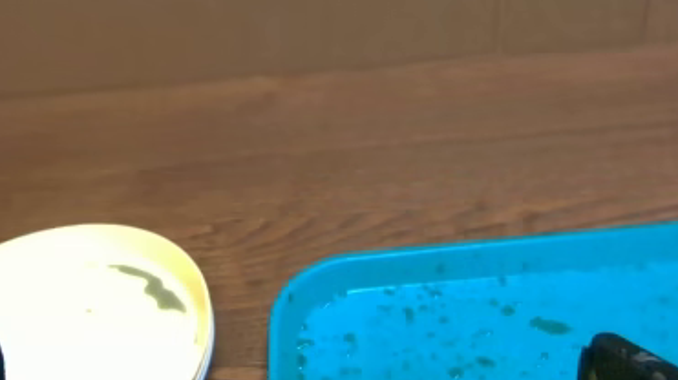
Q1. Can you tell how far pixel <664, 66> is from the camera (m)?
A1. 0.564 metres.

Q2. what is distance of pixel <243, 313> to the camera
Report lengths in m.
A2. 0.337 metres.

Q3. So how far is pixel <243, 313> from pixel <664, 66> (m)?
A3. 0.459 metres.

Q4. Taking pixel <527, 125> as the reference, how far behind it is pixel <170, 57> in depth (m)?
A4. 0.115 metres.

